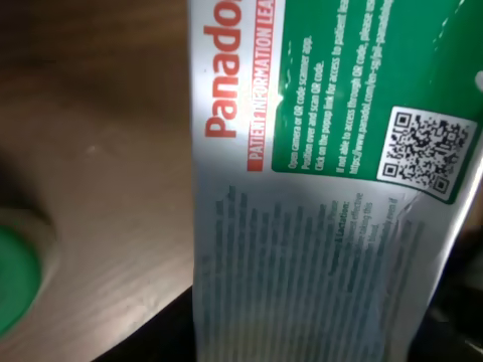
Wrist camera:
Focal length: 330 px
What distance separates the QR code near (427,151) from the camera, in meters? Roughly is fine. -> 0.05
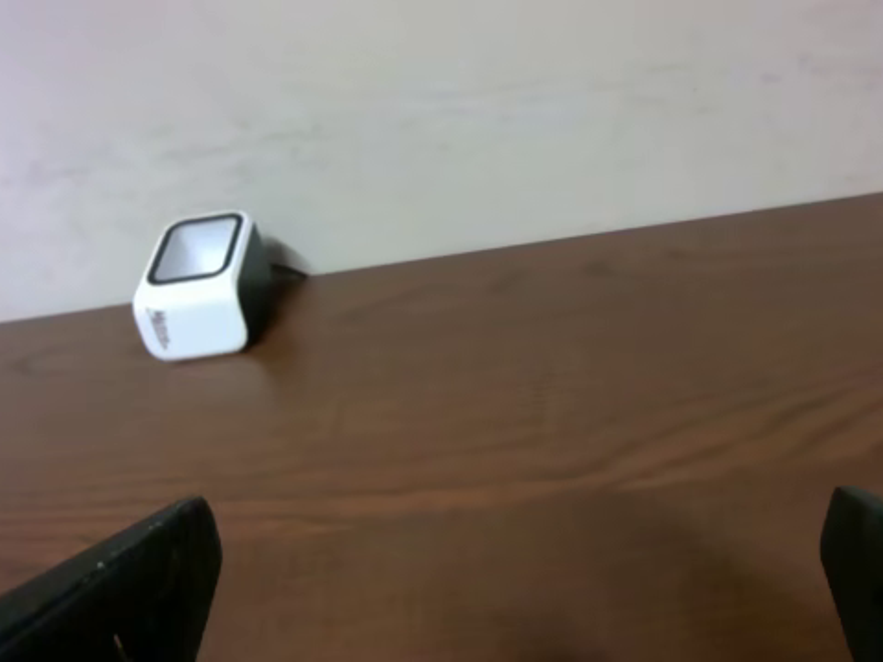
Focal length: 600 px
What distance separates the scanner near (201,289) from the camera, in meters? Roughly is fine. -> 0.48
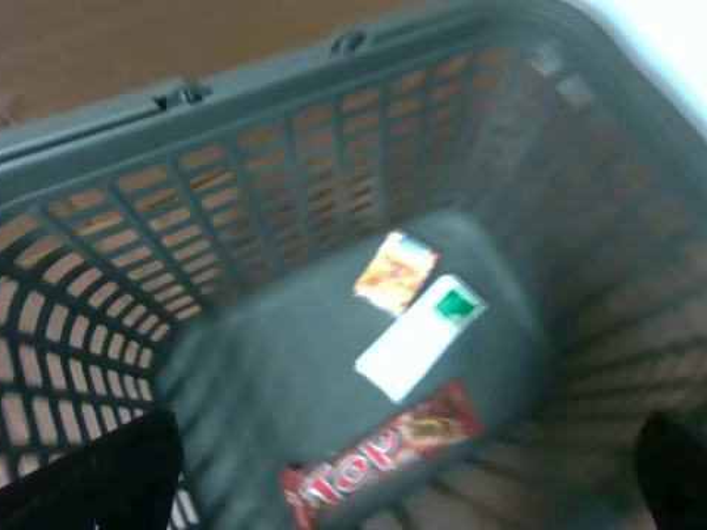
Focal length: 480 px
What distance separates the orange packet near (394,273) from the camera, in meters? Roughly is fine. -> 0.46
